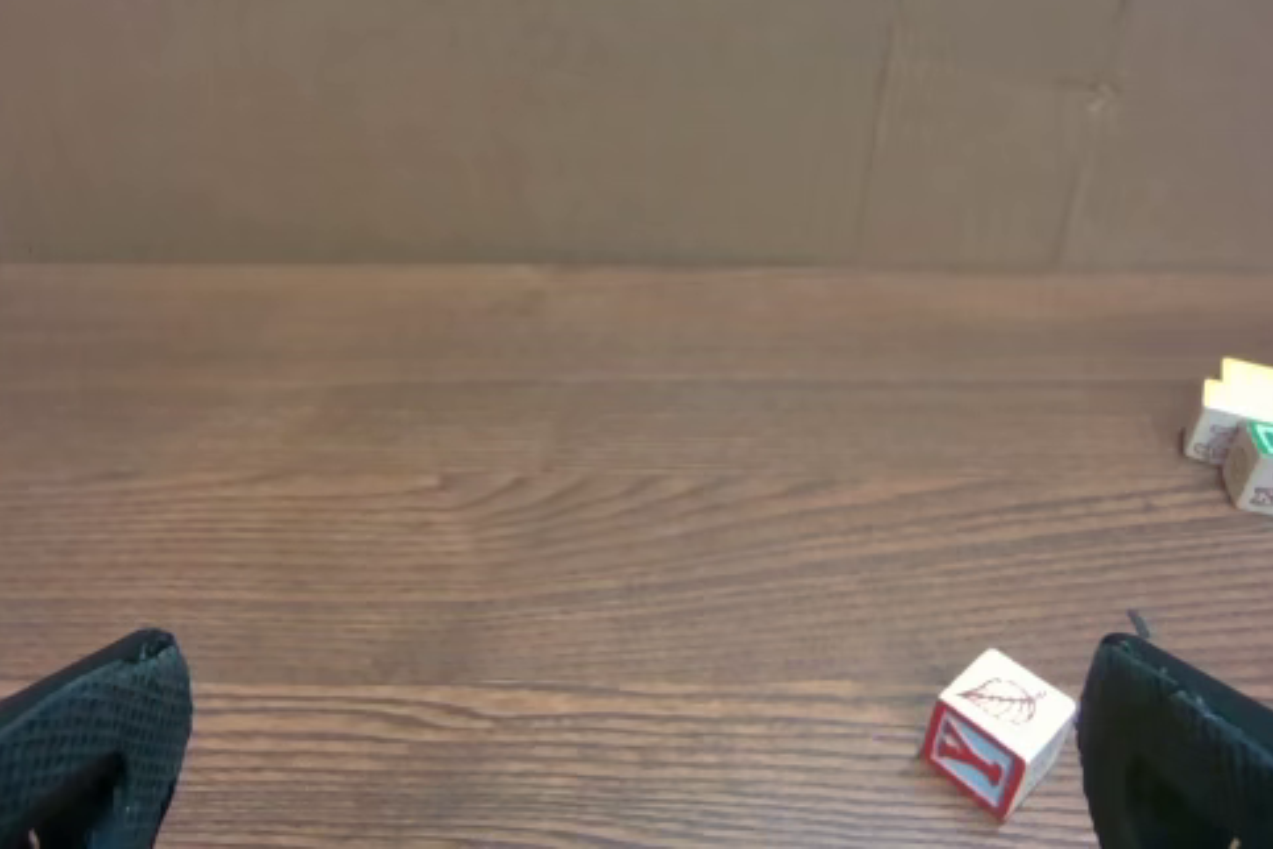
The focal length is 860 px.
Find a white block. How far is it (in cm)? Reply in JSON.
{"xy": [1232, 404], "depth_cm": 40.9}
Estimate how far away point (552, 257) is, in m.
0.618
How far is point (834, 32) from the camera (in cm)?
54.1
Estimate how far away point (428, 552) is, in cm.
35.6
